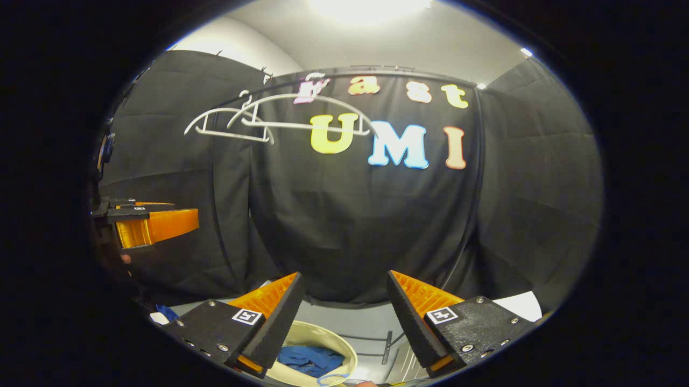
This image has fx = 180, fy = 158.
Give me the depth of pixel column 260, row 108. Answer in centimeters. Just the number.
104.3
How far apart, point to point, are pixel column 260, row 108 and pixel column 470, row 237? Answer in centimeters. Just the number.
177.4
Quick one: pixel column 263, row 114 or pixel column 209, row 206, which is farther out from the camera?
pixel column 263, row 114
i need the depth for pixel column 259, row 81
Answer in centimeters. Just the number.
101.4
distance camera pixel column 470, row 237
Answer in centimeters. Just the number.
83.2
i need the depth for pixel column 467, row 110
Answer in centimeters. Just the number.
81.0
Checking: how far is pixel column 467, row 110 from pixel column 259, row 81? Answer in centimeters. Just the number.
164.4
